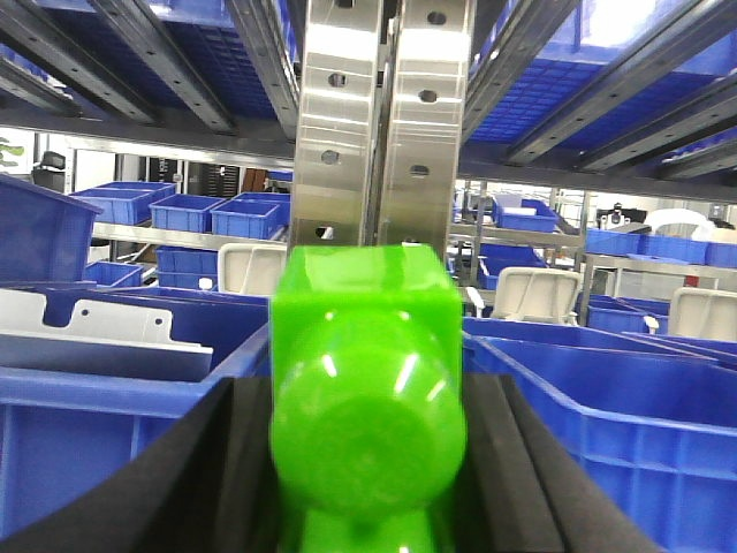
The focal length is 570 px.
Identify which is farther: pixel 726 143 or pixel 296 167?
pixel 726 143

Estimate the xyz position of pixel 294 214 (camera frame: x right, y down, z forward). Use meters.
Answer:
(-0.041, -0.026, 0.374)

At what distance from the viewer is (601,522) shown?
0.07 meters

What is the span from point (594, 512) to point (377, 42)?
30.6 cm

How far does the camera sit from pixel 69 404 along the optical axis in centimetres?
27.4

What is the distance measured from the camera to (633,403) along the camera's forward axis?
760 mm

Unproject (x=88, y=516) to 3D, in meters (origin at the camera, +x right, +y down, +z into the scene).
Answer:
(-0.033, 0.032, 0.070)

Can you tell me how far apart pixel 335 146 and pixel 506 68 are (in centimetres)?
28.3

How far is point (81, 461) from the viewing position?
11.23 inches

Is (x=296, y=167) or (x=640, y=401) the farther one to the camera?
(x=640, y=401)

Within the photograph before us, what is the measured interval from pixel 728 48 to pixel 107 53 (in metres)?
0.77

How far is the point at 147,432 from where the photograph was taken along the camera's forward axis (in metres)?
0.28

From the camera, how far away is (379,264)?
106mm

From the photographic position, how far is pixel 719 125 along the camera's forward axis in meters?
0.80

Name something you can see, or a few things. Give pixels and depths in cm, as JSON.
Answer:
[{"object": "bright green plastic block", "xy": [365, 346], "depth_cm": 8.5}]

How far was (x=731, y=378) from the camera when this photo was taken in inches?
27.46

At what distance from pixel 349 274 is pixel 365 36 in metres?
0.27

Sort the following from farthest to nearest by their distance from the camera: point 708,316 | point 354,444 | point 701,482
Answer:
point 708,316 > point 701,482 > point 354,444
